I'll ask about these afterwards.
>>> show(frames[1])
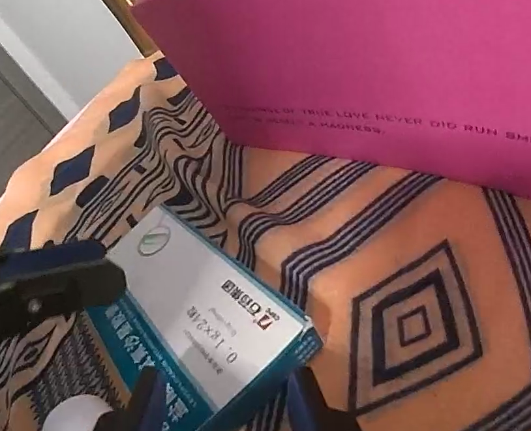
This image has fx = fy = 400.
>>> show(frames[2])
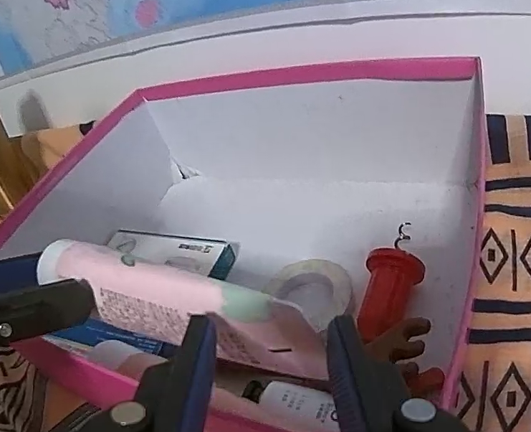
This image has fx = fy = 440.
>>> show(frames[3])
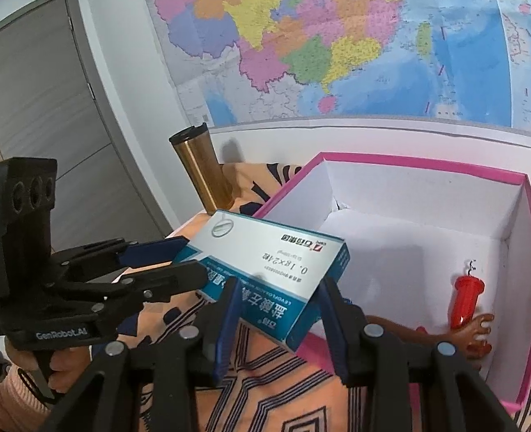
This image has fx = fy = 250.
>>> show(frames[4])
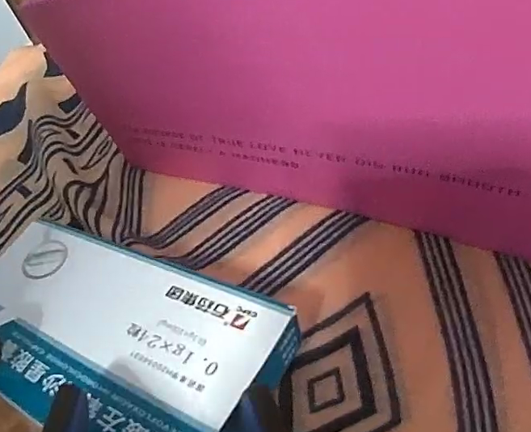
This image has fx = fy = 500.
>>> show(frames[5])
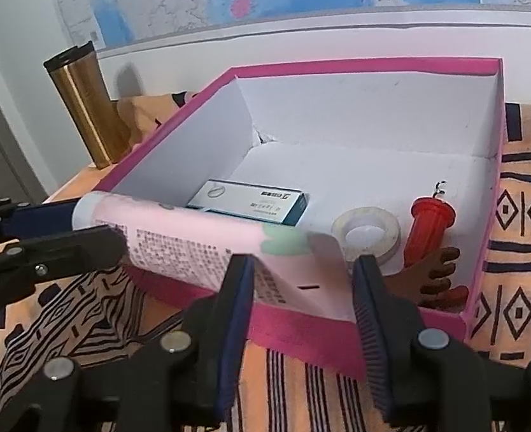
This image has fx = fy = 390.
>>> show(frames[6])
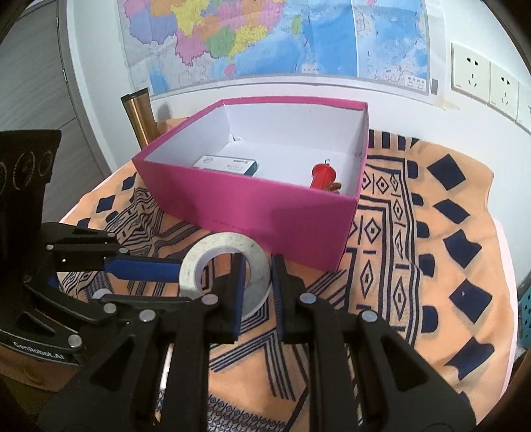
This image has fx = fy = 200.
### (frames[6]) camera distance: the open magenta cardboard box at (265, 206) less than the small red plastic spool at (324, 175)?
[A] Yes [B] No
[A]

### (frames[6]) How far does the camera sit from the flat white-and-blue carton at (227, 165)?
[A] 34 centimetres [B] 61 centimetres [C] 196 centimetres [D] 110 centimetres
[A]

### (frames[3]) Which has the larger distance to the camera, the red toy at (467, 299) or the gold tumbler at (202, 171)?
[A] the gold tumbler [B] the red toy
[A]

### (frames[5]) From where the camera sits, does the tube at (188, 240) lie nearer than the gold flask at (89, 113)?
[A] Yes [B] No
[A]

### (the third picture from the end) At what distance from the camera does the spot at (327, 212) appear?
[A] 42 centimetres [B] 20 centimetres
[B]

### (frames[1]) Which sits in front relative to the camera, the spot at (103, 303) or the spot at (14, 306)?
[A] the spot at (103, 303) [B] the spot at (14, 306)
[B]

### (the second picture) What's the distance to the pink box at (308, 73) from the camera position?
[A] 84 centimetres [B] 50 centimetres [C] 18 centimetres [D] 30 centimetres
[D]

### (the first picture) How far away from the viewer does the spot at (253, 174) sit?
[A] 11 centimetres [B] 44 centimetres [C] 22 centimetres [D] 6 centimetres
[C]

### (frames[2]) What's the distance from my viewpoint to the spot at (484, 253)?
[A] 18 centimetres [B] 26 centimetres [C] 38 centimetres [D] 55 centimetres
[B]

